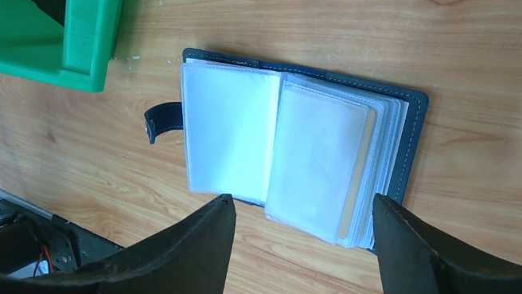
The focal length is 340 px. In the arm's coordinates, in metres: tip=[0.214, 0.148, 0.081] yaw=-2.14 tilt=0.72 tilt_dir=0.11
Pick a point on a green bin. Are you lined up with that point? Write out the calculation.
Green bin: at (26, 47)
Going straight down, the gripper lands at: (341, 162)
Error right in the picture ≈ -0.236 m
Error up in the picture ≈ 0.066 m
Picture right, in the arm's axes = (cos(yaw), sin(yaw)) = (cos(-2.14), sin(-2.14)) = (-0.539, -0.842)
Picture up, in the arm's axes = (-sin(yaw), cos(yaw)) = (0.842, -0.539)
Move = error right × picture right + error up × picture up = -0.236 × (-0.539, -0.842) + 0.066 × (0.842, -0.539) = (0.183, 0.163) m
Goal = tip + move = (0.214, 0.148) + (0.183, 0.163) = (0.397, 0.311) m
Distance to move = √(0.183² + 0.163²) = 0.245 m
Lined up (within 0.02 m)? 0.245 ≥ 0.02, so no
